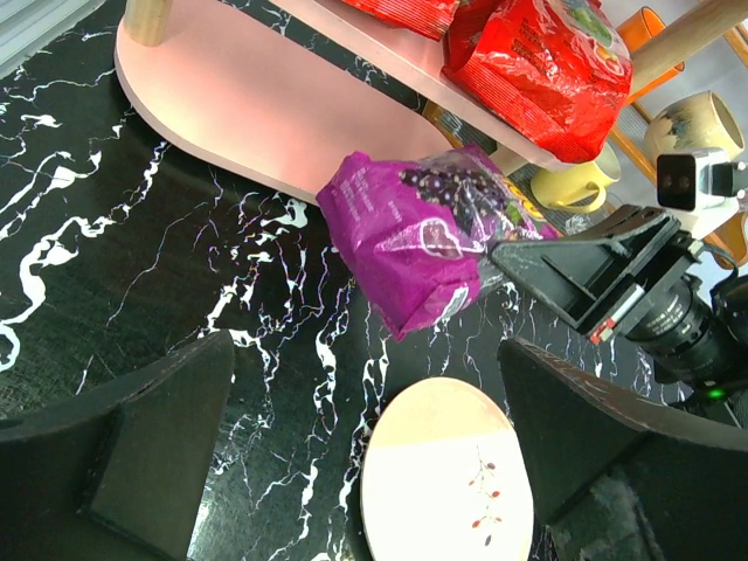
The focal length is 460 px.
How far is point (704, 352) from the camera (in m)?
0.33
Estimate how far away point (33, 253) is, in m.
0.30
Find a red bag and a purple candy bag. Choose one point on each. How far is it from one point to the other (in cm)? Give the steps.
Red bag: at (546, 63), depth: about 28.0 cm
Purple candy bag: at (416, 227), depth: about 30.4 cm
Offset in the image plane: about 12.6 cm
Depth offset = 30.4 - 28.0 = 2.4 cm
Total distance = sqrt(offset in the image plane^2 + depth offset^2) = sqrt(12.6^2 + 2.4^2) = 12.8 cm
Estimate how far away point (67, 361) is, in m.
0.29
